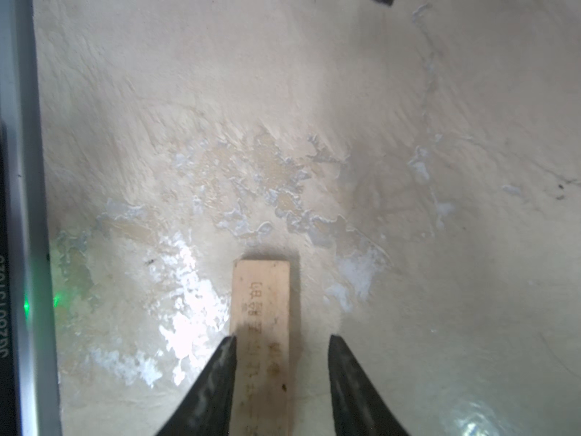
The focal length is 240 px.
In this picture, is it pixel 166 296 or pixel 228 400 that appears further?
pixel 166 296

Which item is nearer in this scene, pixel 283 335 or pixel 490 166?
pixel 283 335

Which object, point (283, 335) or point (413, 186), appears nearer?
point (283, 335)

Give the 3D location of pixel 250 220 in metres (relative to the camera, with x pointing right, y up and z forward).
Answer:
(-0.020, -0.001, 0.123)

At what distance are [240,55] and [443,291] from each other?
0.16m

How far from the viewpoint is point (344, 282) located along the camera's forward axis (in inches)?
4.68

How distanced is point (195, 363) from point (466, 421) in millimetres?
121

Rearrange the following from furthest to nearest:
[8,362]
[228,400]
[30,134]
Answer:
[30,134]
[8,362]
[228,400]

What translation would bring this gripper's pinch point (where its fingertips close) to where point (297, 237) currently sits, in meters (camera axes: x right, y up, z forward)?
(0.007, 0.040, 0.027)

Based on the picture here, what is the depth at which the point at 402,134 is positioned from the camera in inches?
5.20

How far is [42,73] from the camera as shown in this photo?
5.30 inches

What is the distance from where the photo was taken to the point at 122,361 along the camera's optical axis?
11.1 centimetres

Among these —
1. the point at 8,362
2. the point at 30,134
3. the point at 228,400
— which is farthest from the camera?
the point at 30,134

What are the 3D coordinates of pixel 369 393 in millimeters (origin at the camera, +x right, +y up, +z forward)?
(22, -45, 69)

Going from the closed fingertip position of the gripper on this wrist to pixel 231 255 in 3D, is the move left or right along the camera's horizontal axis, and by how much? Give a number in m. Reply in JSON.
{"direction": "left", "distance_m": 0.025}

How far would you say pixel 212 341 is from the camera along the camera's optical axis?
11.3cm

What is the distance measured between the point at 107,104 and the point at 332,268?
14.7 cm

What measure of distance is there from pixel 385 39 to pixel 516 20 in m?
0.08

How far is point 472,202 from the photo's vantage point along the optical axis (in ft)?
0.41

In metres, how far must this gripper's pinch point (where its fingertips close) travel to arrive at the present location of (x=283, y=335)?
0.007

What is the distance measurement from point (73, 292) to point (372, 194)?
15.3 centimetres

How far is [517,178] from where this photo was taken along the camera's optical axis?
129 millimetres

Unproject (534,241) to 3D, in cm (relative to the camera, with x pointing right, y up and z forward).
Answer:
(11.9, -1.0, 12.4)

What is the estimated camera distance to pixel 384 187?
0.13m

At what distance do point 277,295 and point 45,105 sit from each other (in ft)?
0.53

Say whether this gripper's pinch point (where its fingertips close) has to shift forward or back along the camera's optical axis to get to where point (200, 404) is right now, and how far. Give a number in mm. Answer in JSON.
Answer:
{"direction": "back", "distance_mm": 31}

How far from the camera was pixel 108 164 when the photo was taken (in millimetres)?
126
